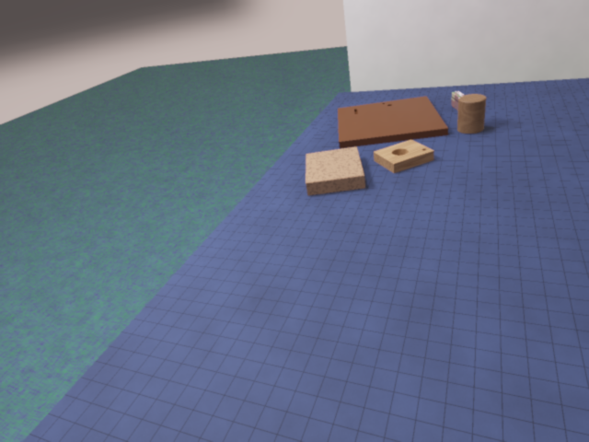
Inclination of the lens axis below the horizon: 31°
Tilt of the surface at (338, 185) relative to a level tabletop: 90°
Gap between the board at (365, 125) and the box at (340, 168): 1.9 inches
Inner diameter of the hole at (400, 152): 0.9 inches
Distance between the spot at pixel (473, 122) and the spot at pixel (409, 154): 5.3 inches
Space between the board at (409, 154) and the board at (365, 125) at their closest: 1.4 inches
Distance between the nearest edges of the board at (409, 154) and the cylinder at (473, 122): 3.6 inches
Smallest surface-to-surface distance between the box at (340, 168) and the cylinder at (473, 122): 6.8 inches
